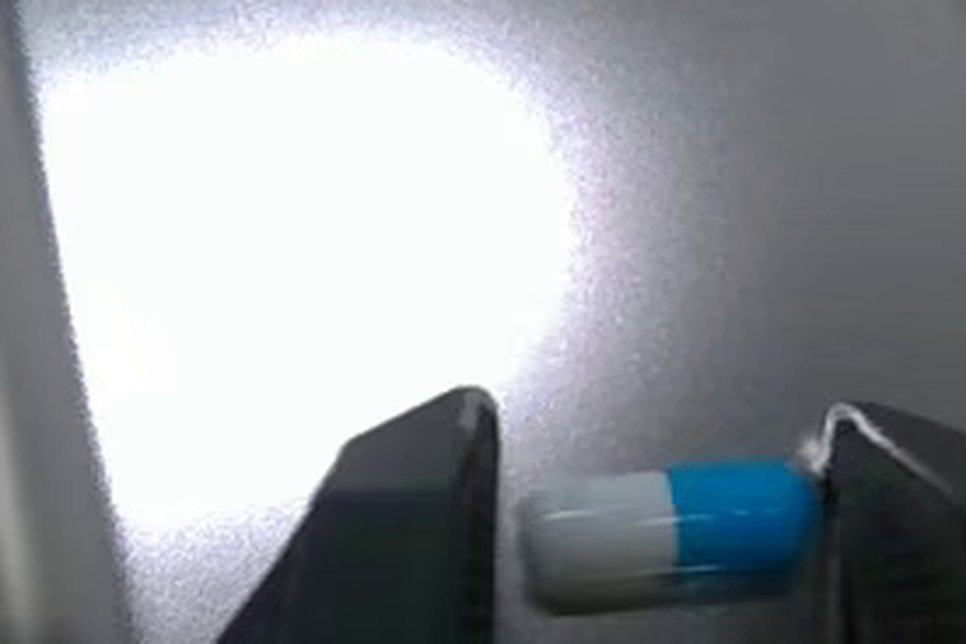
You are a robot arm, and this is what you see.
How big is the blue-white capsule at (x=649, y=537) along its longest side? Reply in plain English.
around 0.022 m
